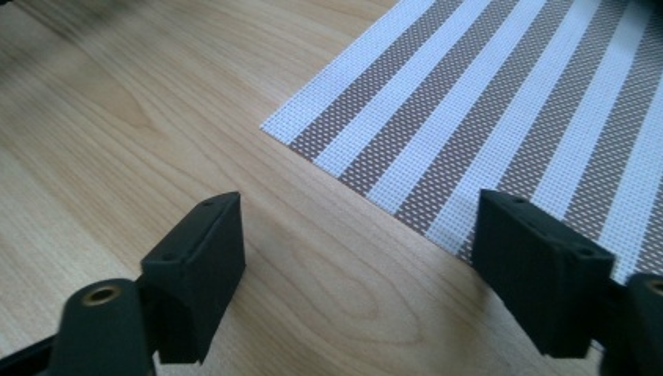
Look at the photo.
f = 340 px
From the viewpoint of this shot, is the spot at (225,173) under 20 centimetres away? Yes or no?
yes
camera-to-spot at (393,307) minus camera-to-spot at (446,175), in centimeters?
About -2.2 centimetres.
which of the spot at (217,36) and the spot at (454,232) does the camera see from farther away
The spot at (217,36), I'd say.
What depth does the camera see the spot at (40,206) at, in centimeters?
I'd say 11.2 centimetres.
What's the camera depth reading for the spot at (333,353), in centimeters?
The depth is 9.2 centimetres.
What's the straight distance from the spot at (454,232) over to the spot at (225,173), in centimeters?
Estimated: 8.0 centimetres.
